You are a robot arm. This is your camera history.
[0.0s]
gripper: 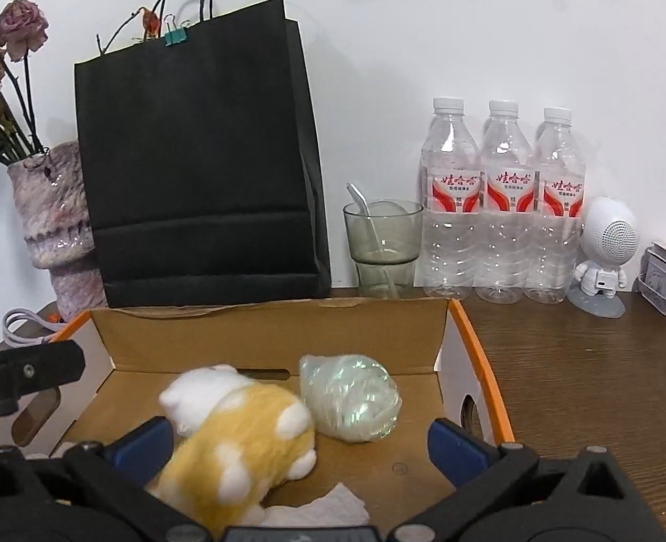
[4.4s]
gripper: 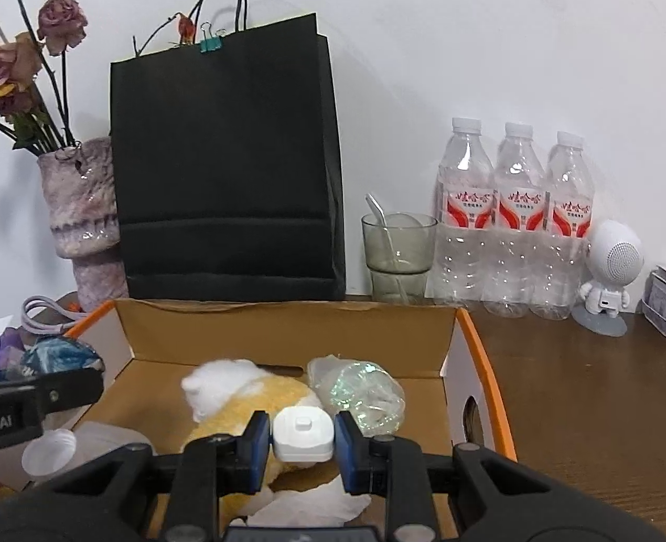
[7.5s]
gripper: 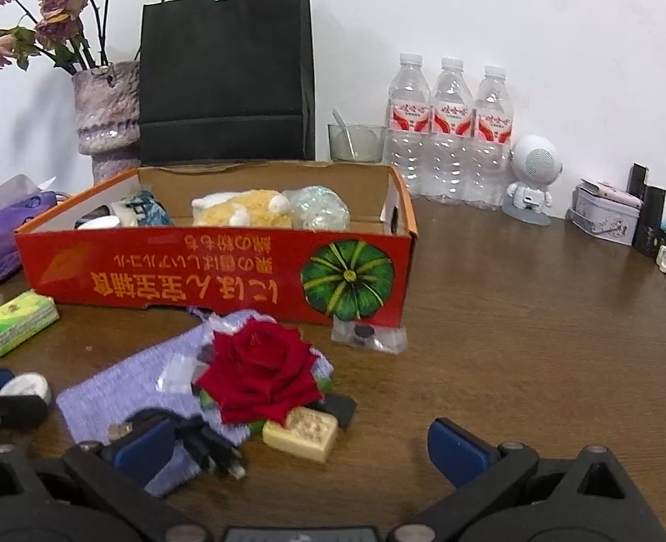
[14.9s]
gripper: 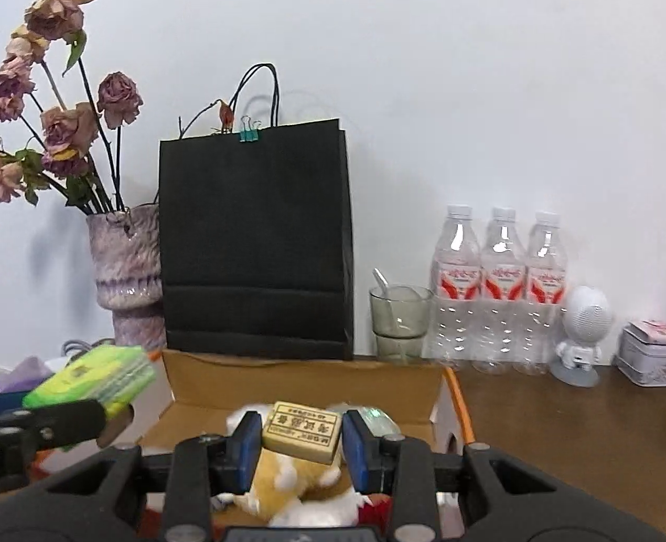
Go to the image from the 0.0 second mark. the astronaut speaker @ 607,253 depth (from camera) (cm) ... 37.0
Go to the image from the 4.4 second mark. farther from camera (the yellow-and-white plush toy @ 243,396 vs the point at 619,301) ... point at 619,301
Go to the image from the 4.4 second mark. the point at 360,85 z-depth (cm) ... 42.6
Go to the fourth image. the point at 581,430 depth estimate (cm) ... 35.7
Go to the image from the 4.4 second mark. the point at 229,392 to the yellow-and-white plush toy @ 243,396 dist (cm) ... 2.3
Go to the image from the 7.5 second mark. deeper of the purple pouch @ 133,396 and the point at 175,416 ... purple pouch @ 133,396
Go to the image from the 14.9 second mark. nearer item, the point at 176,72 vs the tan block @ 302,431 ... tan block @ 302,431
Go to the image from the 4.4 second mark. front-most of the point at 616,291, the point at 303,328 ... point at 303,328
